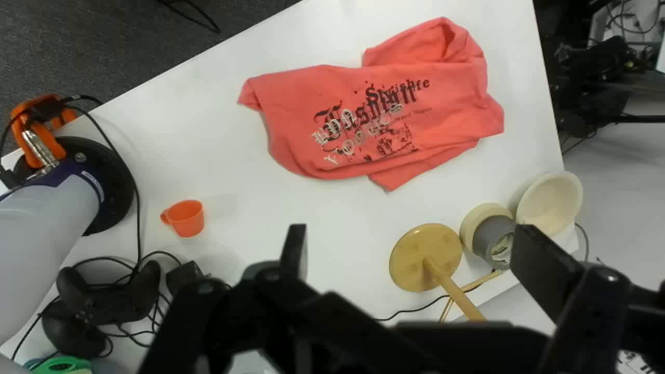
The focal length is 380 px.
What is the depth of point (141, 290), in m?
0.649
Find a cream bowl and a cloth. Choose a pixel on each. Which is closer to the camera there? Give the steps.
Cream bowl: at (550, 202), depth ≈ 80.2 cm
Cloth: at (374, 119), depth ≈ 65.6 cm
Compare the depths: 65.6 < 80.2
Answer: cloth
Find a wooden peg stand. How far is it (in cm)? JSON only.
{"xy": [426, 257], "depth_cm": 79.7}
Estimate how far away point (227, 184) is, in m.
0.659
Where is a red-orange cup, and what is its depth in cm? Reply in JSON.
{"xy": [185, 218], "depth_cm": 62.9}
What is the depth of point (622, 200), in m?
0.920
